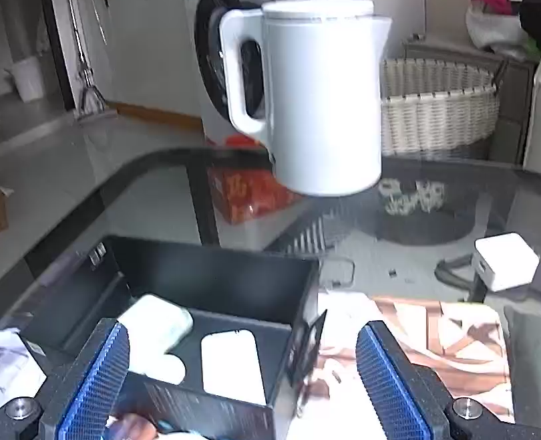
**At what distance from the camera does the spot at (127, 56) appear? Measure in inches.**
Approximately 79.6 inches.

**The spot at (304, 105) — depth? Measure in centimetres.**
Depth: 44.5 centimetres.

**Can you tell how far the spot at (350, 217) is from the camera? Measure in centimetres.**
Depth: 44.4 centimetres.

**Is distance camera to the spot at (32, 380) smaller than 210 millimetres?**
No.

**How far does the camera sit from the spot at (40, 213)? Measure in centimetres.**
Depth: 141.2 centimetres.

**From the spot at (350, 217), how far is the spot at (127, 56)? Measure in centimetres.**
It's about 200.7 centimetres.

